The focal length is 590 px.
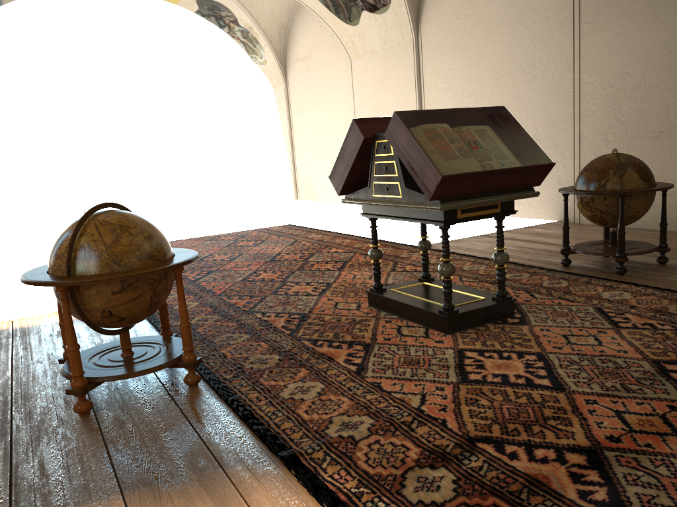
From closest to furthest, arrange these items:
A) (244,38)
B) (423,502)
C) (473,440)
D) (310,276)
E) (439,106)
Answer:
(423,502) < (473,440) < (310,276) < (439,106) < (244,38)

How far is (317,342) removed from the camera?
5232 millimetres

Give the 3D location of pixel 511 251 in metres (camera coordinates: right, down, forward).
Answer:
(2.57, -0.20, 8.73)

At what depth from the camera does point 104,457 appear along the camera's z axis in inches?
138

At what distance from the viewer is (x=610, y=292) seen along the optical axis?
605 centimetres

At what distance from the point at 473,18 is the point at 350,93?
5.48 metres

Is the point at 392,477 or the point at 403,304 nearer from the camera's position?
the point at 392,477

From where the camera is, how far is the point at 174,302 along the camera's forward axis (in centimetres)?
719

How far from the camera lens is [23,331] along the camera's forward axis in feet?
21.4

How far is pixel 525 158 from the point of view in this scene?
503cm

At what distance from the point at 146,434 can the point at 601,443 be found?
8.94 ft

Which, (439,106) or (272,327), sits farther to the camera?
(439,106)

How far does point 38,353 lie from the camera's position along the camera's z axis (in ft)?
18.6

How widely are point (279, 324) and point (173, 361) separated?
159cm

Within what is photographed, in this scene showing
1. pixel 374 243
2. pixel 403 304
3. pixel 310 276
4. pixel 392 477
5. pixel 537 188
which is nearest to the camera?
pixel 392 477

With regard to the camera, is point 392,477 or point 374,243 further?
point 374,243

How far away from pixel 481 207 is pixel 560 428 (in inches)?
89.8

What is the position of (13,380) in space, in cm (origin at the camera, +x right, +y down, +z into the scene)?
(-275, 98, 496)

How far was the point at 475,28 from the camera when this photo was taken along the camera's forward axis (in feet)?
41.1

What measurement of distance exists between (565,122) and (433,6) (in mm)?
4737

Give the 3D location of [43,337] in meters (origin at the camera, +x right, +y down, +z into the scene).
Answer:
(-3.12, 0.77, 6.20)

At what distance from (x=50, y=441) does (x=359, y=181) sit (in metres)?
3.62

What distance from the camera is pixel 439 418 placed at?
3604 millimetres
